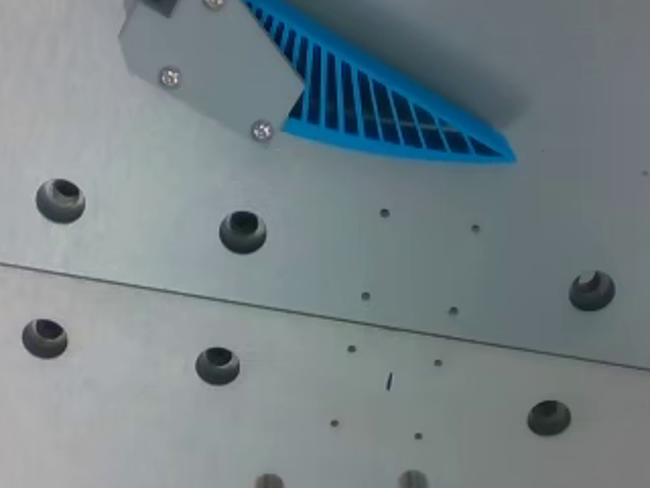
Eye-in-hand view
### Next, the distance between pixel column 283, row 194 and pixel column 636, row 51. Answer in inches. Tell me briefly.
About 5.4in, straight-line.

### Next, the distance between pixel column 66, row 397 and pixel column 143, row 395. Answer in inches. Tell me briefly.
About 1.2in, straight-line.

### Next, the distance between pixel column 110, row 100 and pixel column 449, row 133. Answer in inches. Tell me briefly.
About 4.9in, straight-line.

